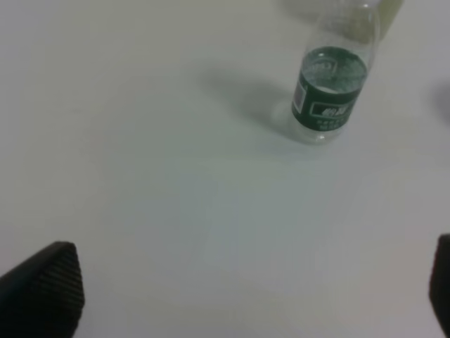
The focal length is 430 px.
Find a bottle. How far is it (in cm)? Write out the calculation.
Location: (338, 59)
Edges: (304, 57), (364, 82)
Span in pixels = sqrt((364 - 304)**2 + (82 - 57)**2) = 65 px
Actual span ~ 5.1 cm
Distance = focal length * actual span / span in pixels = 430 * 5.1 / 65 = 33.7 cm
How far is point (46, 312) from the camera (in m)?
0.106
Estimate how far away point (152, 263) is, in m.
0.320
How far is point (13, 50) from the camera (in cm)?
45.4
